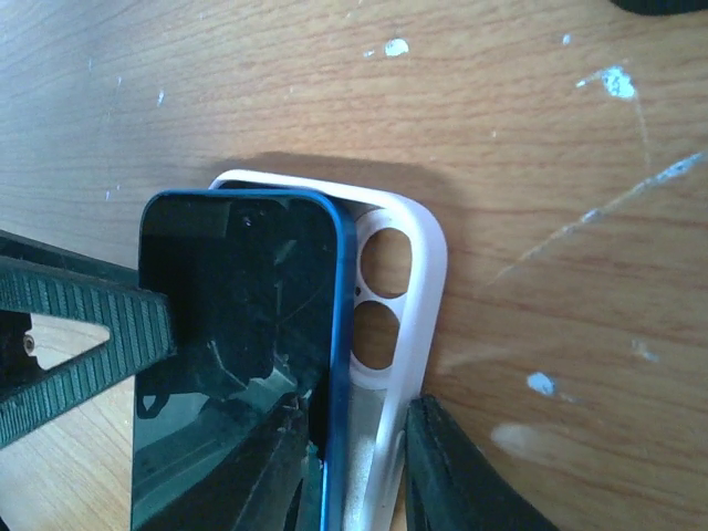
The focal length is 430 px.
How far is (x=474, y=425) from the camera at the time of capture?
0.091 m

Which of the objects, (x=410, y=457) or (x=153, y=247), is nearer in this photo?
(x=410, y=457)

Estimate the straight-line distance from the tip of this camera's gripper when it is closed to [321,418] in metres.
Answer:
0.009

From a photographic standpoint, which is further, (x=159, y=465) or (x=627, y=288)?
(x=159, y=465)

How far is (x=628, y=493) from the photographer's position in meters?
0.074

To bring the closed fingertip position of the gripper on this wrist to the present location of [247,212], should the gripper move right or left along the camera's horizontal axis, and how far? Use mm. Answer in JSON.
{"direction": "left", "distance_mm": 28}

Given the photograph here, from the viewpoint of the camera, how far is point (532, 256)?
83mm

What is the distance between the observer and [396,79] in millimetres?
101

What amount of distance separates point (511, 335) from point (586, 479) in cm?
2.8

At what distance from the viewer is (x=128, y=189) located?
0.579 ft

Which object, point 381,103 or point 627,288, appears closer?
point 627,288

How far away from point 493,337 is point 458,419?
20 millimetres

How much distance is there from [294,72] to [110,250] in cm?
12.1

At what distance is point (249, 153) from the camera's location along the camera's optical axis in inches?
5.20

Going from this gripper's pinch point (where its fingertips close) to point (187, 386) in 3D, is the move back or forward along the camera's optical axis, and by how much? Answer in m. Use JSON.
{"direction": "forward", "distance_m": 0.024}

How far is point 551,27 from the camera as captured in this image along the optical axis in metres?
0.081

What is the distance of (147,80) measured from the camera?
0.167 meters

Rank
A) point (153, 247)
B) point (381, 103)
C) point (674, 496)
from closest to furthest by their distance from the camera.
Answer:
1. point (674, 496)
2. point (381, 103)
3. point (153, 247)

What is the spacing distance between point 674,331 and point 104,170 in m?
0.208

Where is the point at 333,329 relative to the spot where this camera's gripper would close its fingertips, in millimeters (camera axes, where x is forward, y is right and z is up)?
(0, -6, 18)

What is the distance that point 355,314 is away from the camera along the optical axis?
0.356 feet

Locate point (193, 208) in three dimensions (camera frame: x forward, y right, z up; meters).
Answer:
(0.116, -0.043, 0.015)

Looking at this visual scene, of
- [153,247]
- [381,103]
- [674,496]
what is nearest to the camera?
[674,496]

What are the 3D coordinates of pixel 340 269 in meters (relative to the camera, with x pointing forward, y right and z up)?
(0.094, -0.003, -0.001)

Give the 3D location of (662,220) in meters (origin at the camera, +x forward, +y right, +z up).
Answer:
(0.071, 0.051, 0.007)

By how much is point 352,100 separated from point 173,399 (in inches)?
3.80
